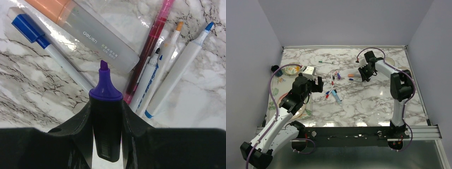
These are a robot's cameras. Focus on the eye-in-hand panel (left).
Prompt: how far away is the purple highlighter at x=104, y=88 from the camera in this shot
Say it as you would aloud.
Response: ten centimetres

Prompt: how far away is point x=200, y=72 from the camera in this shot
Say it as you would aloud.
Response: fourteen centimetres

Prompt: how far away is point x=206, y=115 from the camera in this shot
Say it as you would aloud.
Response: seventeen centimetres

Prompt: how far away is the orange highlighter at x=102, y=38 from the camera in this shot
Say it as you would aloud.
Response: twelve centimetres

Prompt: how far away is point x=202, y=33 from the camera in this shot
Say it as you would aloud.
Response: twelve centimetres

Prompt: how far away is point x=185, y=43 from the camera in this shot
Say it as you would aloud.
Response: thirteen centimetres

Prompt: Distance of point x=136, y=19 from camera < 6.1 centimetres? True or false?
Response: false

Prompt: In terms of distance from the camera, does point x=108, y=75 exceed point x=54, y=28? True or false?
Response: false

